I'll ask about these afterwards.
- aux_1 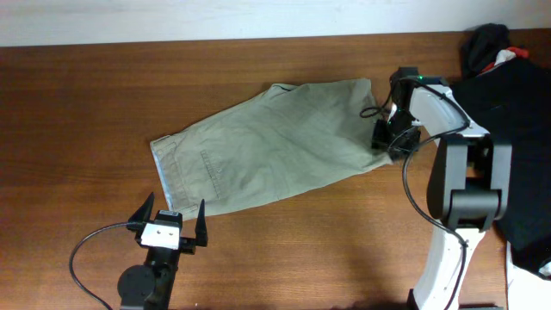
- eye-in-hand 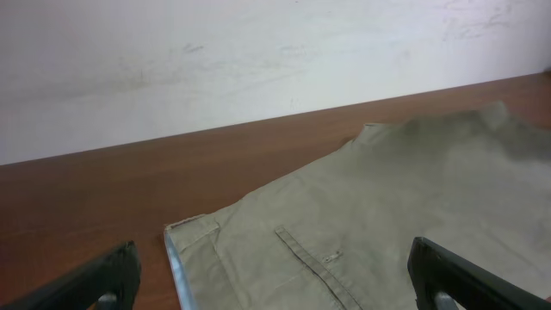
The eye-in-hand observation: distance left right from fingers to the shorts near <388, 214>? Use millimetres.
Right: 137 millimeters
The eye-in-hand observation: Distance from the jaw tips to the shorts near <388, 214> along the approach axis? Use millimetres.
About 203 millimeters
